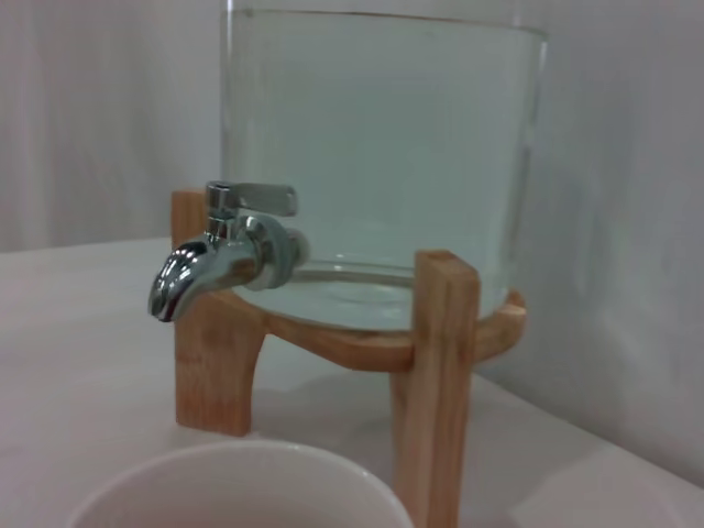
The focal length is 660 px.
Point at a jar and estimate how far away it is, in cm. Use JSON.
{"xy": [389, 109], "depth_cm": 26.9}
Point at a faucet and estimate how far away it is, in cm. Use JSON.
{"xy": [248, 250], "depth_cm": 27.8}
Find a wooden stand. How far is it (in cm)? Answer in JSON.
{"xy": [429, 360], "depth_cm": 26.7}
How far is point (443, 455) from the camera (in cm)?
27.1
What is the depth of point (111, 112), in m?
0.931
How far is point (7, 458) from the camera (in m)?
0.352
